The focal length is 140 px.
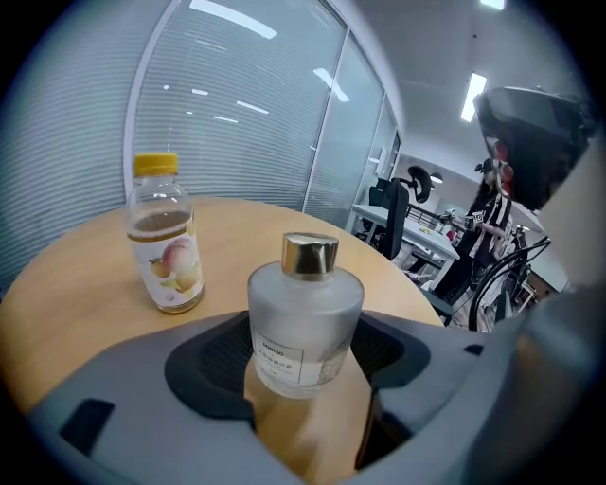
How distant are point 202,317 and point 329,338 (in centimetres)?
15.8

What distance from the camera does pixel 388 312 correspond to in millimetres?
210

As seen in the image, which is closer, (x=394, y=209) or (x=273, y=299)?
(x=273, y=299)

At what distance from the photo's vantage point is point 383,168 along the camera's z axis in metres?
2.308

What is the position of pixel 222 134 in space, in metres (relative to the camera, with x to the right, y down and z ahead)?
(-0.368, -0.503, 0.513)

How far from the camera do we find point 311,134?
2.857 ft

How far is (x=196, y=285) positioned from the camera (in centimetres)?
13.9

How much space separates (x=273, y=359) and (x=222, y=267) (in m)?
0.199

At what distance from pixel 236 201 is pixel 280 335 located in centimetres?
64.4

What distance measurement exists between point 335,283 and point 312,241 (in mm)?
24

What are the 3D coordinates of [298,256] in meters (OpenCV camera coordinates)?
(-0.002, 0.006, 0.062)

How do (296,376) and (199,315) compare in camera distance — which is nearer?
(296,376)

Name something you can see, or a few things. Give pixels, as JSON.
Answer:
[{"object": "frosted glass container", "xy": [306, 322]}, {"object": "juice bottle", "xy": [168, 248]}]

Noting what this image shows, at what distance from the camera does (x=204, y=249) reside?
0.251m

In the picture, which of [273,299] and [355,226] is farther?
[355,226]

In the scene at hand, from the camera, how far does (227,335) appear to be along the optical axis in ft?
0.209

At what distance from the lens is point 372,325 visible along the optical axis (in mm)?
63

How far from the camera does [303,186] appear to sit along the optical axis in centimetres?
107.2
